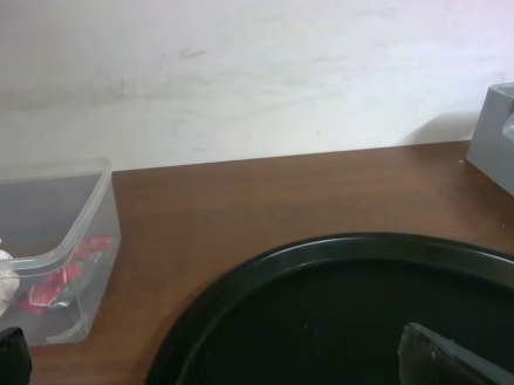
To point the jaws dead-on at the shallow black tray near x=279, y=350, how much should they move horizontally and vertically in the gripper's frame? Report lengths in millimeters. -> Go 48 millimeters to the right and 153 millimeters down.
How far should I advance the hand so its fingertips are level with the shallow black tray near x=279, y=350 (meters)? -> 0.146 meters forward.
